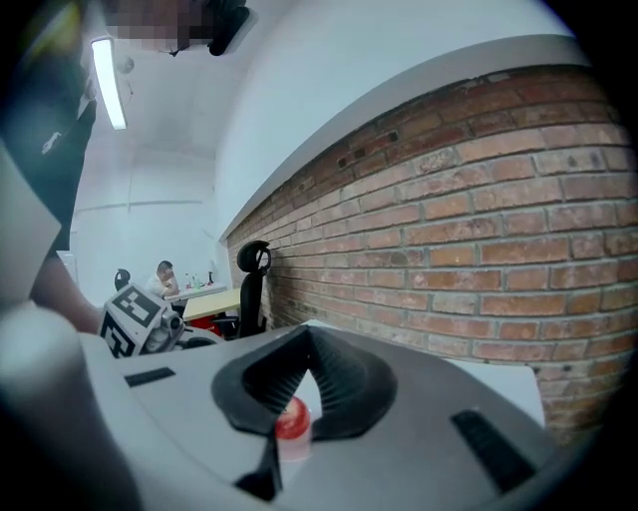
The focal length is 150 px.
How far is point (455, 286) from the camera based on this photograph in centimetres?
27.3

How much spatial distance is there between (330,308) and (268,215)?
0.684 m

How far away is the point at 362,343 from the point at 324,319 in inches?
23.02

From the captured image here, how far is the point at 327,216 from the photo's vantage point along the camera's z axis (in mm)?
555

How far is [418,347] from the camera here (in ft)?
1.107

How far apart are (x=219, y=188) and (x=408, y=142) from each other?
204.2 centimetres

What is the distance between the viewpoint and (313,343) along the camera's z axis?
9.7 cm

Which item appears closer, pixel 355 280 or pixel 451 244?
pixel 451 244

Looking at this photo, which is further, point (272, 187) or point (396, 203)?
point (272, 187)

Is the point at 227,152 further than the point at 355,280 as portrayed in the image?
Yes

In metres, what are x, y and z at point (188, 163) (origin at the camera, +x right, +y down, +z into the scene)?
(-2.110, -1.506, 1.806)

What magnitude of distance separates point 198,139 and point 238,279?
2.355m

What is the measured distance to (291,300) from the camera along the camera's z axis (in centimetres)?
80.4

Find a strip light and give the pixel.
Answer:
(107, 86)

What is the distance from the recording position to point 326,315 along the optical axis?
606 millimetres

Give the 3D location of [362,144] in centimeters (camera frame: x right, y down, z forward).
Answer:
(14.3, -34.8, 40.3)

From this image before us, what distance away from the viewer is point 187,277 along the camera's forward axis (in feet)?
4.945

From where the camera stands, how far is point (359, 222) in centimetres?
45.6
